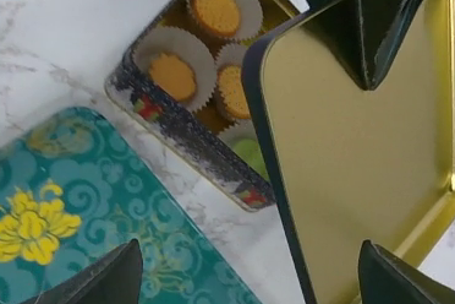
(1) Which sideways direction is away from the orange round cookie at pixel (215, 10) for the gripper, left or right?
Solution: right
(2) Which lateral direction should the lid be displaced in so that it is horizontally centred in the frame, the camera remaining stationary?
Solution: left
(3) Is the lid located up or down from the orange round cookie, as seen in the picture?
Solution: down
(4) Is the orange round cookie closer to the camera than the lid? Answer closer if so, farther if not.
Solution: farther
